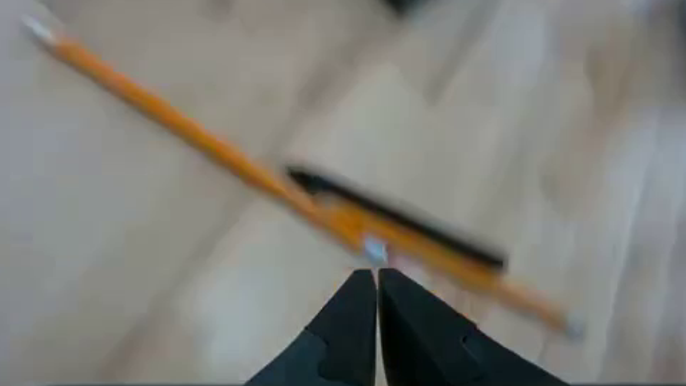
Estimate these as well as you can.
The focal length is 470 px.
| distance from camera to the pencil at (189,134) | 20.6 cm. |
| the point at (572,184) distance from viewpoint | 32.2 cm. |
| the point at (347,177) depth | 24.0 cm. |
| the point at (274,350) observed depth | 19.7 cm. |
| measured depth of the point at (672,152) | 39.5 cm. |
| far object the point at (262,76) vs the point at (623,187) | The point at (623,187). |
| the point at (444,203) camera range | 26.5 cm. |
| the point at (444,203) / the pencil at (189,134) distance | 14.2 cm. |
